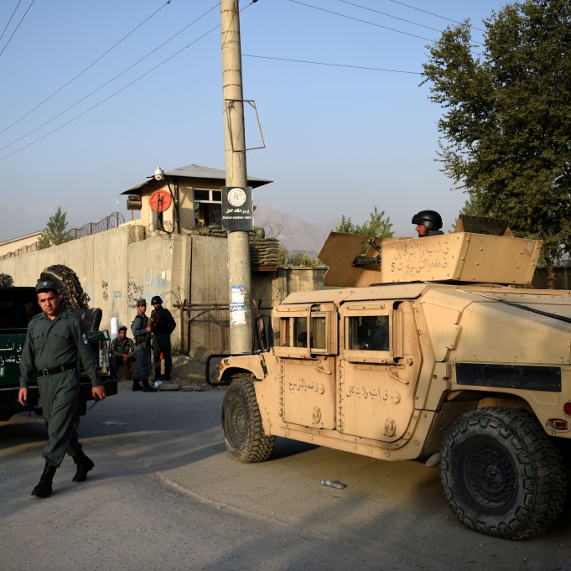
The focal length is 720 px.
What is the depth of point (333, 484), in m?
6.715
